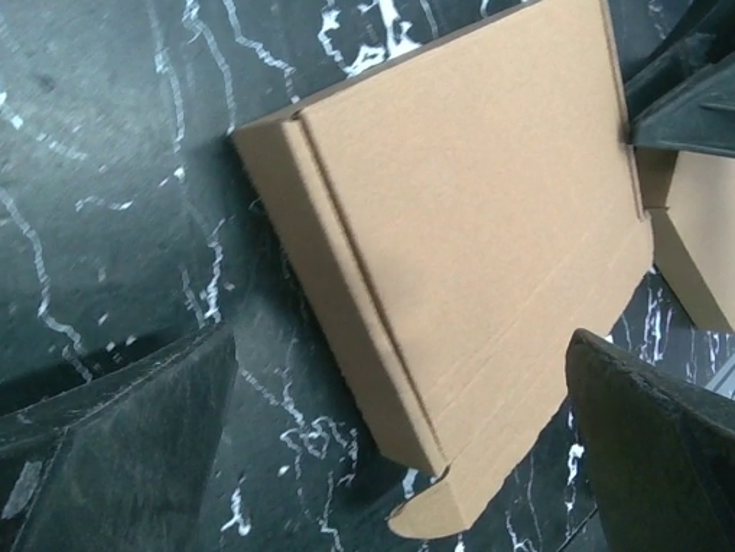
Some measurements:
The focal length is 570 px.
Only counting the approach direction, the box at (451,194) is forward of the fingertip plane by 6.2 cm.
The lateral shift required before the jaws line up with the box at (451,194) is 1.7 cm right.
